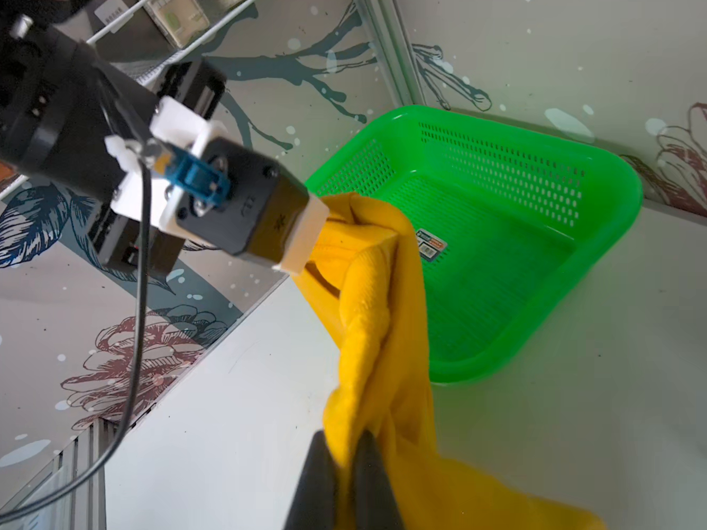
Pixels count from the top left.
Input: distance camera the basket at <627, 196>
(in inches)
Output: Depth: 11.9 inches.
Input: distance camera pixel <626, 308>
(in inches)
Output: Depth: 13.6 inches.
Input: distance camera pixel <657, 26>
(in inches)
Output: Depth: 12.1 inches.
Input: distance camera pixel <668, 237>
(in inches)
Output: Depth: 14.3 inches.
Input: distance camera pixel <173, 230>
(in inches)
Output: Depth: 4.5 inches.
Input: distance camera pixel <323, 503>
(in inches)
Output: Depth: 2.8 inches.
